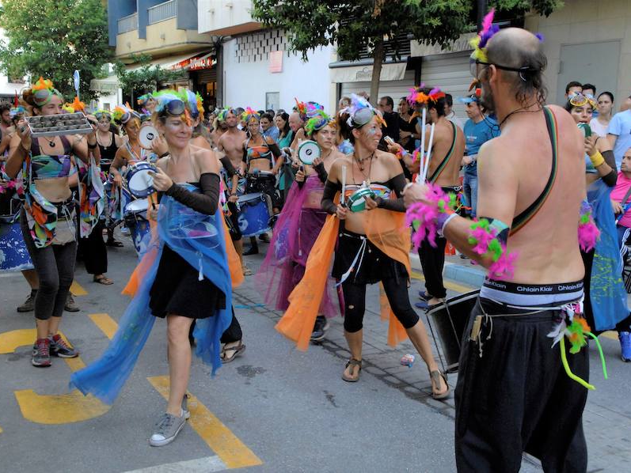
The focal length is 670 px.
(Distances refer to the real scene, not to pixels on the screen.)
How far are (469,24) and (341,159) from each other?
28.1 ft

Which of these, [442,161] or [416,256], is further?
[416,256]

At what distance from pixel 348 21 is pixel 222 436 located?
9.56 metres

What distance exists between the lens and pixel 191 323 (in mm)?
3843

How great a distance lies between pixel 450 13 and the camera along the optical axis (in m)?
10.9

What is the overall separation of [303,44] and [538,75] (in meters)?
10.2

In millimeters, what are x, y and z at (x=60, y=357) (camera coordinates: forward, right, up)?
(4949, -1900, -905)

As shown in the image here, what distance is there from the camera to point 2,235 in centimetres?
630

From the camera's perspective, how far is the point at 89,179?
18.1 feet

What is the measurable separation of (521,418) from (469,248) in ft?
2.17

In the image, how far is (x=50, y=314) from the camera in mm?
4828

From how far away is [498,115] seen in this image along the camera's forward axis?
2.37 meters

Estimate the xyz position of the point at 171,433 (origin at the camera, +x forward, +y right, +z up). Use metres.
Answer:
(3.64, -0.79, -1.08)

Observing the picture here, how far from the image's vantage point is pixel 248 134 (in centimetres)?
907

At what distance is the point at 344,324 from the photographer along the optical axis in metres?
4.48

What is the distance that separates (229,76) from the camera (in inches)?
940

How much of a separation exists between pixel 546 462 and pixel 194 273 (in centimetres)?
212

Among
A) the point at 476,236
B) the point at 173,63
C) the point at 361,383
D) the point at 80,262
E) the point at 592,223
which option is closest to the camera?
the point at 476,236

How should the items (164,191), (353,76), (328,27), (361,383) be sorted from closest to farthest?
(164,191)
(361,383)
(328,27)
(353,76)

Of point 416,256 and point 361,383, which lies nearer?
point 361,383

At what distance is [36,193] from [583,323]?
4039mm

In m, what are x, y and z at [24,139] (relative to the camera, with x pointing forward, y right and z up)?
(4.66, -2.05, 0.68)
